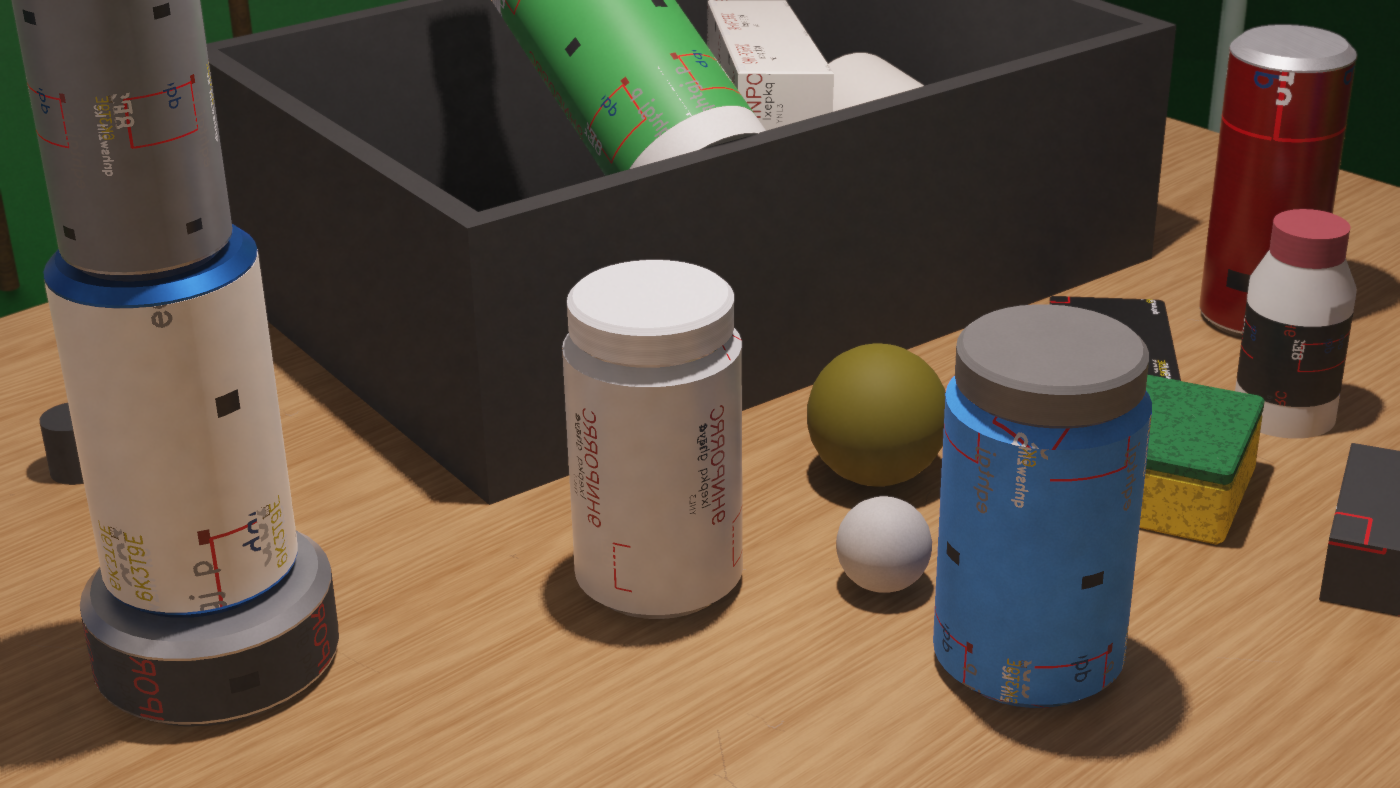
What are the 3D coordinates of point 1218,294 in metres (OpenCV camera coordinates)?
(0.236, -0.045, 0.893)

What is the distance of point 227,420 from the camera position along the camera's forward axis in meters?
0.624

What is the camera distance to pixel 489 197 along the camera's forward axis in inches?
40.48

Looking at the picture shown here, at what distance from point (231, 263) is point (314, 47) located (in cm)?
34.8

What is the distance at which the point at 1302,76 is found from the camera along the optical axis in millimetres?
829

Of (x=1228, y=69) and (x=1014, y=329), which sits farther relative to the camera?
(x=1228, y=69)

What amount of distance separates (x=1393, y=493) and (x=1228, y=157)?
201 mm

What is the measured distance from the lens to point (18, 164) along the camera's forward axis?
10.383 feet

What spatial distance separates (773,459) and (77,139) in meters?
0.332

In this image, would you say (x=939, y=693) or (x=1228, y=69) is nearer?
(x=939, y=693)

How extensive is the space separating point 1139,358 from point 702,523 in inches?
6.51

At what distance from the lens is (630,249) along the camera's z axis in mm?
772

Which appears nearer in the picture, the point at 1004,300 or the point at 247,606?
the point at 247,606

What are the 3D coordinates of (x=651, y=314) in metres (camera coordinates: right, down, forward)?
(-0.016, -0.027, 0.660)

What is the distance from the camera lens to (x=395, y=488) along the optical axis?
2.599ft

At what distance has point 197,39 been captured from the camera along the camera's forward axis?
581mm

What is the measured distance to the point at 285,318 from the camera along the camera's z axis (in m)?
0.906
